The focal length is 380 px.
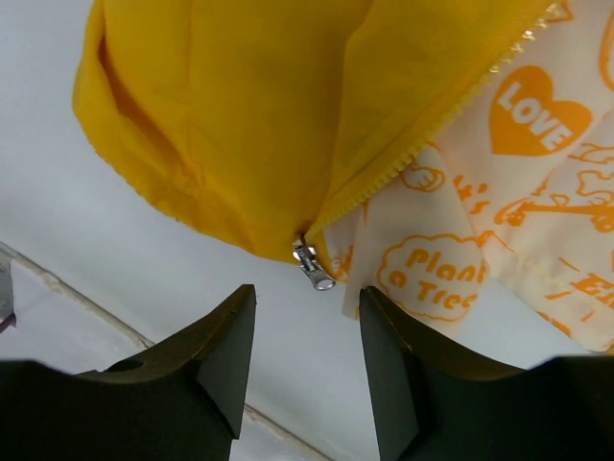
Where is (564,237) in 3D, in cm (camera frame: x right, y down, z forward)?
(9.5, 0.1, 14.1)

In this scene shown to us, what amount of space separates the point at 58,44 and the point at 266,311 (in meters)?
0.17

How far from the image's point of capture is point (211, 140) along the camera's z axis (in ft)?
0.49

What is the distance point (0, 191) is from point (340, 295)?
0.24m

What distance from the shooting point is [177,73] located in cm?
13.8

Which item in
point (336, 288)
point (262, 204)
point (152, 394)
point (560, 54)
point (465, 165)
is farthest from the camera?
point (336, 288)

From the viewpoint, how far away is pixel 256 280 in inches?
8.57

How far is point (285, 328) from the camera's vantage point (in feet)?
0.77

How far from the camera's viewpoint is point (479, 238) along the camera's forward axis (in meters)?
0.14

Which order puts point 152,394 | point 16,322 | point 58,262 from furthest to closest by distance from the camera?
point 16,322 → point 58,262 → point 152,394

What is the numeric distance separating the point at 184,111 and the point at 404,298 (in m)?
0.11

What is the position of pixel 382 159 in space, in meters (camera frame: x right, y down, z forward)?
(0.021, -0.023, 0.114)

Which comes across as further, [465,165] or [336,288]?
[336,288]

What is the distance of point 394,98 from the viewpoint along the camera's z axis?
10.7 cm

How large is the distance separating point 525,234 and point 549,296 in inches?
1.33

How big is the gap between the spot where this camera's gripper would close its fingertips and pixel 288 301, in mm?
72

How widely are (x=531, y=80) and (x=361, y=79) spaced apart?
4.6cm

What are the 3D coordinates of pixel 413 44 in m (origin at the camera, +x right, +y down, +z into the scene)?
(0.027, -0.052, 0.101)

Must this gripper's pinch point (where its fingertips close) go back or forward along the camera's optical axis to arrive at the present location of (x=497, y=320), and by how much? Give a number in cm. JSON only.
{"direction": "forward", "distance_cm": 2.9}

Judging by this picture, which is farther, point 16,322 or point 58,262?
point 16,322

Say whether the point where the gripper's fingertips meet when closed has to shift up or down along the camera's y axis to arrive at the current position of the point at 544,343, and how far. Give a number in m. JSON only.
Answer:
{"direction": "down", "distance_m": 0.030}

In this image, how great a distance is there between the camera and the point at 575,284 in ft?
0.49

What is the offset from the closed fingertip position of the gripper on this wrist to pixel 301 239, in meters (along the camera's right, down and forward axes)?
(-0.002, -0.020, 0.011)

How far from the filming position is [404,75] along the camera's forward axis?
104 millimetres

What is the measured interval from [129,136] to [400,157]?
0.11 metres

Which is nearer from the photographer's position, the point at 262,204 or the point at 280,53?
the point at 280,53

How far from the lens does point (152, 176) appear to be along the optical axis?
16.1cm
